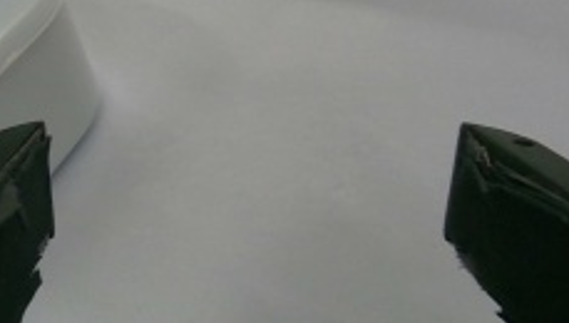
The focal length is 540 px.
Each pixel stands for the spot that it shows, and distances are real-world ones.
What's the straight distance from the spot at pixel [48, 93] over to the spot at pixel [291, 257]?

Approximately 0.090 m.

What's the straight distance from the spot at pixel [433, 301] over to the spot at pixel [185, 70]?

Approximately 0.117 m.

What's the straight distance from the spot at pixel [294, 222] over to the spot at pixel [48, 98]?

Approximately 0.086 m.

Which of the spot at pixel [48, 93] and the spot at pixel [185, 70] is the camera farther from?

The farther one is the spot at pixel [185, 70].

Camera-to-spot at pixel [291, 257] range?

0.164 m, roughly.

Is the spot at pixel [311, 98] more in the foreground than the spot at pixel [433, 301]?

no

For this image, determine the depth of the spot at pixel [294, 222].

It's 0.170 m away.

